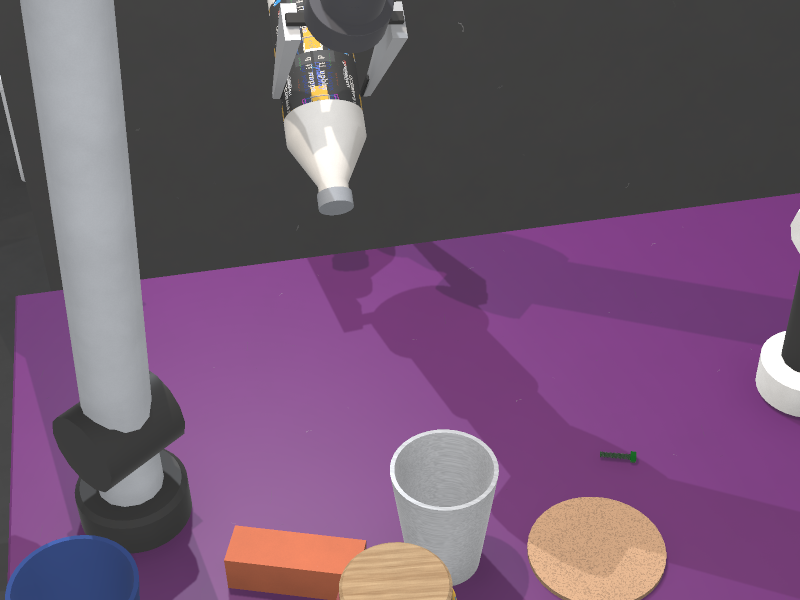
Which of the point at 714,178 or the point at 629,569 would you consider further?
the point at 714,178

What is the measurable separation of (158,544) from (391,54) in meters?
0.435

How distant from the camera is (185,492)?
3.288 ft

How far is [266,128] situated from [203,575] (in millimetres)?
635

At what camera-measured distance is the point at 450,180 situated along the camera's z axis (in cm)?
158.6

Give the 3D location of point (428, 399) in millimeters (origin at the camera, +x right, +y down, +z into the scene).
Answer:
(23, 79, 1113)

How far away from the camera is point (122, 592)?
89.2cm

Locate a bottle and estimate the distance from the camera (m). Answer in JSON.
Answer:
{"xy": [322, 115], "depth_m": 1.179}

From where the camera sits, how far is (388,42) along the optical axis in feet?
3.697

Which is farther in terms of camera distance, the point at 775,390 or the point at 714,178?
the point at 714,178

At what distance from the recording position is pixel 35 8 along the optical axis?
70.7 centimetres

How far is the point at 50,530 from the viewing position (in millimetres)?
1017

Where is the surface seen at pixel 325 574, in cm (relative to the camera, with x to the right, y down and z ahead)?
(-5.0, 18.6, 94.8)

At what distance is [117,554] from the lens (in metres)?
0.874

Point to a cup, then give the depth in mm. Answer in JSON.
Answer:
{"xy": [445, 483], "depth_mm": 982}

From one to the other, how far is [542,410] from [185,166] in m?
0.579

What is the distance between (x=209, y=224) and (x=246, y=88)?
0.587 feet

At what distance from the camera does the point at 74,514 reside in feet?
3.374

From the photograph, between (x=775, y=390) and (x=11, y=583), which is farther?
(x=775, y=390)
